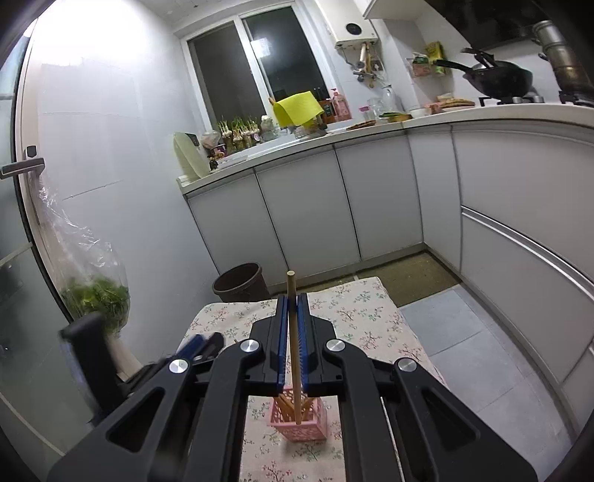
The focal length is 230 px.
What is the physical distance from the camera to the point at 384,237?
46.62 inches

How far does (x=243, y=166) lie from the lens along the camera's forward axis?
103.3 cm

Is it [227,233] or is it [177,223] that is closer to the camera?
[177,223]

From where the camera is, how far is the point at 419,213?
1.12m

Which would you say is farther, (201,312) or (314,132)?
(314,132)

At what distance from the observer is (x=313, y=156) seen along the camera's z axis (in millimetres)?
1025

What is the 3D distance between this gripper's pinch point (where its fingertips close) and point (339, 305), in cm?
52.1

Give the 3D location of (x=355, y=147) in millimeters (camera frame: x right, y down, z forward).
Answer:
(301, -471, 1003)

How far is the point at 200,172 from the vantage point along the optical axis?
1182 millimetres

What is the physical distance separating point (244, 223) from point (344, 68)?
1334mm

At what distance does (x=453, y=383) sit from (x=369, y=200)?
36.09 inches

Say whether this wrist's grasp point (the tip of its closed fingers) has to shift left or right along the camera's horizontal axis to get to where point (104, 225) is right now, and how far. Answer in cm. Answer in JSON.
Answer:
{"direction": "left", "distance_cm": 58.7}

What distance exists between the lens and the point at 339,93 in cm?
139.2

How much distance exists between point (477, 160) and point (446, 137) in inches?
7.15

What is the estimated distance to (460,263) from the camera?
82.9 centimetres

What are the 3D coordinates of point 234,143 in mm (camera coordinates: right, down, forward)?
(-433, -742, 1518)

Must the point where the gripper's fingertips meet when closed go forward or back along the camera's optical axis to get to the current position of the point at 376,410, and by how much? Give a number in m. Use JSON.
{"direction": "back", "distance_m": 0.085}

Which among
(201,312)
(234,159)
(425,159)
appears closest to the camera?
(201,312)

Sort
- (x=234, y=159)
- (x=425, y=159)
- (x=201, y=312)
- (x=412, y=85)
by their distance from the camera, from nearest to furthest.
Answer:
(x=201, y=312) < (x=425, y=159) < (x=412, y=85) < (x=234, y=159)

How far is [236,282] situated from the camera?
114.3 cm

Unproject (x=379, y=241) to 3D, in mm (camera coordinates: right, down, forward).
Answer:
(471, -19, 1195)

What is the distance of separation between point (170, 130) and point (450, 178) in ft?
4.63

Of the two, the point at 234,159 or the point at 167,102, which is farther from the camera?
the point at 234,159

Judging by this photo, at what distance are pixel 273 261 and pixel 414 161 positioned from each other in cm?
92.5

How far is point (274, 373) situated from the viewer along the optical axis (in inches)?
2.59

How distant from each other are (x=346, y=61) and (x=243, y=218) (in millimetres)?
1339

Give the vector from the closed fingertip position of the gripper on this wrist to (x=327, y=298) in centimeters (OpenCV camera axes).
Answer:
(10.0, 12.3, 53.0)
